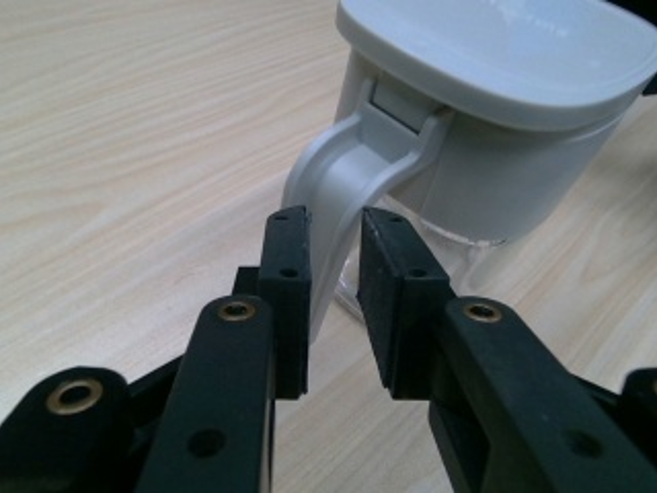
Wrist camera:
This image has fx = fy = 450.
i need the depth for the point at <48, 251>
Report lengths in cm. 18.4 centimetres.
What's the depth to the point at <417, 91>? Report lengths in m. 0.109 metres.
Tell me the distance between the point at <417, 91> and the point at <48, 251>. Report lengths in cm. 16.5 centimetres.
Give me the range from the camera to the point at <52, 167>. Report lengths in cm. 21.6 centimetres.
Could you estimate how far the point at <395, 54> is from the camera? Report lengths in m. 0.103 metres.
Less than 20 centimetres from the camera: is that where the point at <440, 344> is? Yes.
